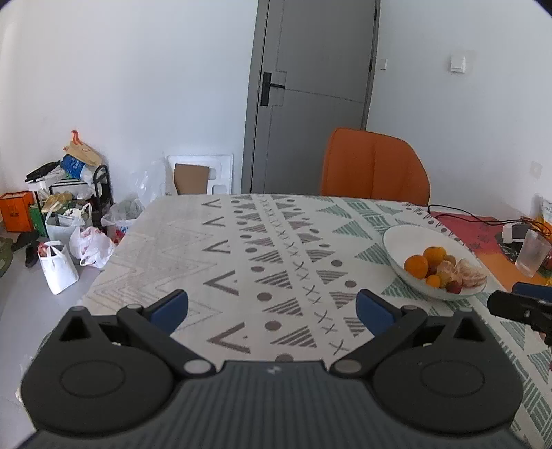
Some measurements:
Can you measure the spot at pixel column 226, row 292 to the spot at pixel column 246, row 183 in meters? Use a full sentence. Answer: As the crow flies, the spot at pixel column 226, row 292 to the spot at pixel column 246, row 183 is 1.54 meters.
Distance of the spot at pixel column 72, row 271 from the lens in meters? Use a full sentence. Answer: The photo places the spot at pixel column 72, row 271 at a depth of 1.08 meters.
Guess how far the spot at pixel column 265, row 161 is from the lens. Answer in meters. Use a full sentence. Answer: Along the camera's viewing axis, the spot at pixel column 265, row 161 is 1.74 meters out.
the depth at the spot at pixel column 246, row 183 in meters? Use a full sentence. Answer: Seen from the camera, the spot at pixel column 246, row 183 lies at a depth of 1.79 meters.
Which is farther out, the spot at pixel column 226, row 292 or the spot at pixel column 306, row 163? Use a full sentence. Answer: From the camera's viewpoint, the farther of the spot at pixel column 226, row 292 and the spot at pixel column 306, row 163 is the spot at pixel column 306, row 163.
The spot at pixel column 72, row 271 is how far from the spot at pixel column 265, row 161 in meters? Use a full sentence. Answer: The straight-line distance between the spot at pixel column 265, row 161 and the spot at pixel column 72, row 271 is 1.43 meters.
